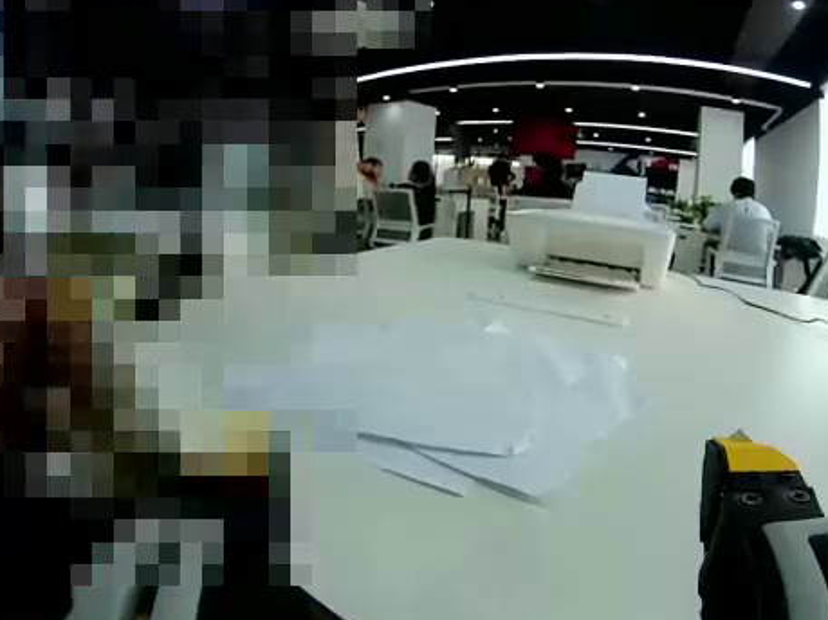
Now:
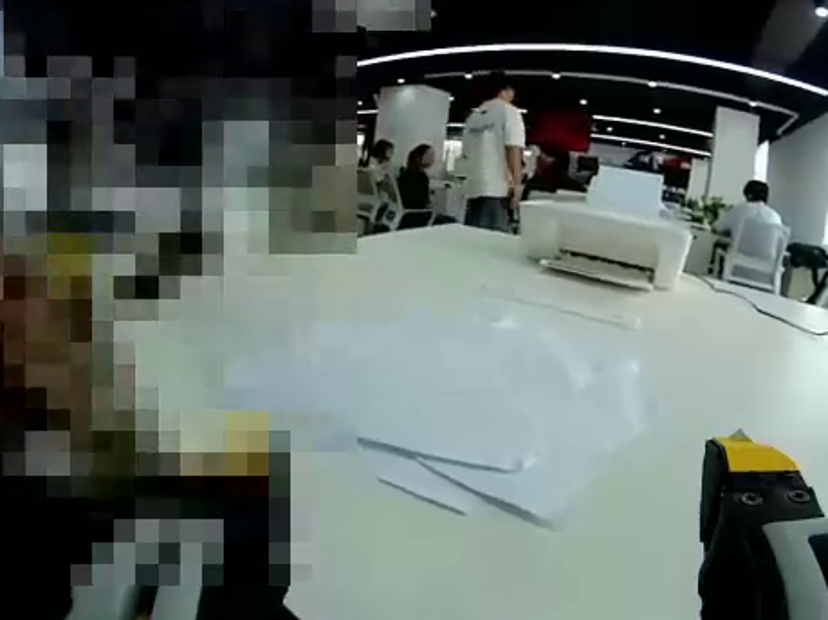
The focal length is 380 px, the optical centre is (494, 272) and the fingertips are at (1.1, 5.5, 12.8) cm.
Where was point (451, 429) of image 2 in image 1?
[446, 422]
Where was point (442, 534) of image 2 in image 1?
[440, 518]
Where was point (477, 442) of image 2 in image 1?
[471, 432]
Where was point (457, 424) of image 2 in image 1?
[452, 417]
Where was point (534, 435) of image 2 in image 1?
[528, 425]
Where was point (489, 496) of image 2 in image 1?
[485, 479]
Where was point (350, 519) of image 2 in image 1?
[354, 505]
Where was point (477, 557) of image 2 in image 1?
[474, 534]
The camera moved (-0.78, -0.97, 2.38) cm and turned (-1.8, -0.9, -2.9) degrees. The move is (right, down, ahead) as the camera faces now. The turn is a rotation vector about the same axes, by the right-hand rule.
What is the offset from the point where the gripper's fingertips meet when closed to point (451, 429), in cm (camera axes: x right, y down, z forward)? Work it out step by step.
Same point in image 1: (446, 422)
Lens distortion: small
Corrected for the turn = (446, 422) rotated by (1.8, 0.9, 2.9) degrees = (445, 406)
Parallax in y = 406 - 429 = -23 px
Pixels from centre = 406 - 272 = 134 px
Depth = (focal length · move down - pixels from centre · move ahead) / parallax = (380 · (-0.97) - 134 · 2.38) / (-23) = (-368.6 - 318.92) / (-23) = -687.52 / (-23) = 29.9 cm
Right of the camera ≈ -3.6 cm
Down from the camera ≈ 13.3 cm
Offset = (right, down, depth) - fingertips = (-3.6, 13.3, 29.9) - (1.1, 5.5, 12.8) = (-4.7, 7.8, 17.1) cm
Would closing now pinch that exact spot? no
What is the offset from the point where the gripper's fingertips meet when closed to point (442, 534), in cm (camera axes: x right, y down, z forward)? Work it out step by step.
Same point in image 1: (440, 518)
Lens distortion: too large to triangulate
Estimated depth ≈ 19.4 cm
Right of the camera ≈ -3.2 cm
Down from the camera ≈ 16.4 cm
Offset = (right, down, depth) - fingertips = (-3.2, 16.4, 19.4) - (1.1, 5.5, 12.8) = (-4.3, 10.9, 6.6) cm
Would closing now pinch that exact spot? no
